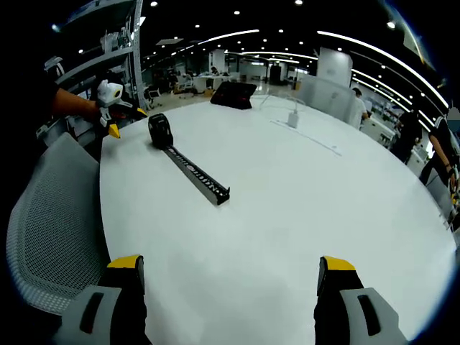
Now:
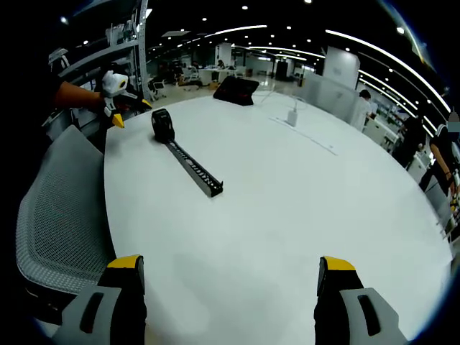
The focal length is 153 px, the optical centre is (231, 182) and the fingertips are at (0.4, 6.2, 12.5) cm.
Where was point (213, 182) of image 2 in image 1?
[219, 189]
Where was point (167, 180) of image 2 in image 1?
[168, 188]
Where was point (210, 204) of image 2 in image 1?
[215, 210]
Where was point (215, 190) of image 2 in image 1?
[221, 197]
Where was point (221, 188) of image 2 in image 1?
[228, 195]
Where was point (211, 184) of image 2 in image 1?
[217, 191]
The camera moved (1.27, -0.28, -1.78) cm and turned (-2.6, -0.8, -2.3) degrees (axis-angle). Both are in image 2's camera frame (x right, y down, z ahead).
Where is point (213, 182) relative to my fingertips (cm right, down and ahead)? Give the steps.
In image 1: (219, 189)
Lens distortion: small
With the camera's turn undone = (219, 189) rotated by (2.6, 0.8, 2.3) degrees = (221, 182)
Disparity in x = 221 - 213 = 8 px, too small to triangulate
Estimated depth: about 25.5 cm
Right of the camera = (x - centre x) * depth / focal length = (213 - 231) * 25.5 / 153 = -3.0 cm
Down from the camera = (y - centre y) * depth / focal length = (182 - 182) * 25.5 / 153 = 0.0 cm
Offset = (right, down, depth) - fingertips = (-3.0, 0.0, 25.5) - (0.4, 6.2, 12.5) = (-3.4, -6.2, 13.0) cm
Between the fingers? no
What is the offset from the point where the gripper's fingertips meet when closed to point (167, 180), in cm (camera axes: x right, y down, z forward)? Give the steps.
In image 1: (168, 188)
Lens distortion: small
With the camera's turn undone = (168, 188) rotated by (2.6, 0.8, 2.3) degrees = (170, 179)
Disparity in x = 170 - 167 = 3 px, too small to triangulate
Estimated depth: about 27.3 cm
Right of the camera: about -12.2 cm
Down from the camera: about -0.4 cm
Offset = (right, down, depth) - fingertips = (-12.2, -0.4, 27.3) - (0.4, 6.2, 12.5) = (-12.6, -6.6, 14.8) cm
Between the fingers? no
